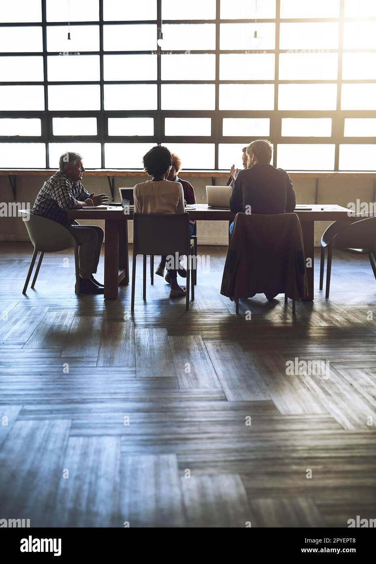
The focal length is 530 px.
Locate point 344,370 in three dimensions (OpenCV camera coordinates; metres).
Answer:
(0.84, 0.47, 2.88)

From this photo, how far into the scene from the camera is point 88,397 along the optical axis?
250 cm

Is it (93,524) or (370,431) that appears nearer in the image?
(93,524)

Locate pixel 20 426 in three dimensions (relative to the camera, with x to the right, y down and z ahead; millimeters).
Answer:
(-697, 599, 2219)

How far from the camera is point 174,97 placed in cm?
755

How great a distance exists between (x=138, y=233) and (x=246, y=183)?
905 millimetres

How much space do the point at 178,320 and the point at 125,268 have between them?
1398 millimetres

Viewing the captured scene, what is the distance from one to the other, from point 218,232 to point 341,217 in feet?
11.4

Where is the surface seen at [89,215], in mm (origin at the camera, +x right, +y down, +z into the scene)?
(-788, -531, 4289)

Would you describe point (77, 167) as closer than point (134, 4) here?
Yes

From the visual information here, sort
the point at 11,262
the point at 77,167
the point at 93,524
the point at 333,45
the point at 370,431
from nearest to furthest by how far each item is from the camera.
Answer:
the point at 93,524, the point at 370,431, the point at 77,167, the point at 11,262, the point at 333,45

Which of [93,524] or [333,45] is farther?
[333,45]

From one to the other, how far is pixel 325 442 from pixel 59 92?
270 inches

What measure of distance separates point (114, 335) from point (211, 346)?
657 mm

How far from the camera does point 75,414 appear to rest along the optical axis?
2.33m

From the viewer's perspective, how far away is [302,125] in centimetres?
752

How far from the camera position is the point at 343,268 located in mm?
5934

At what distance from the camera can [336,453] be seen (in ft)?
6.66

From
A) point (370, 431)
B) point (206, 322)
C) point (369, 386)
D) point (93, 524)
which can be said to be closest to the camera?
point (93, 524)

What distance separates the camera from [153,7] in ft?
24.0

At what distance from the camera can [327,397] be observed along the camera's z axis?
2.53 m

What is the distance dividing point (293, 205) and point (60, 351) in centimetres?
218

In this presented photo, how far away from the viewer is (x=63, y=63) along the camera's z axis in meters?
7.54
